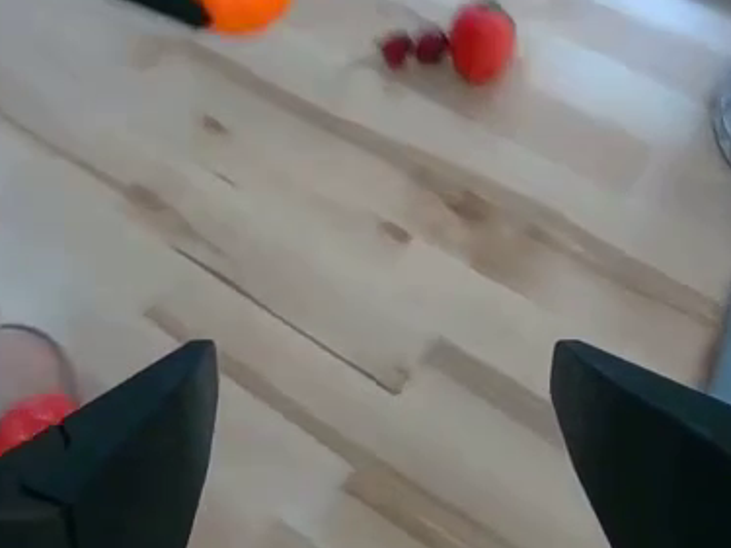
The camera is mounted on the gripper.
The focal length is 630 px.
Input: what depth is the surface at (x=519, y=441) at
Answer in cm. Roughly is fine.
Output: Around 35 cm.
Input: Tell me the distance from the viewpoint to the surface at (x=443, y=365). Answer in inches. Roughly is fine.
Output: Around 14 in.
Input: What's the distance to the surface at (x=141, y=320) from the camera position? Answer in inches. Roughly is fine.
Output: Around 15 in.
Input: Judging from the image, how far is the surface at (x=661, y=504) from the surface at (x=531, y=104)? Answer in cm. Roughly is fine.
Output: Around 37 cm.
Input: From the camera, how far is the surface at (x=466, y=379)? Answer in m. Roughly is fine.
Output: Around 0.36 m.
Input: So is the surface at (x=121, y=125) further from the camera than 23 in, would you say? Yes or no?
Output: No.
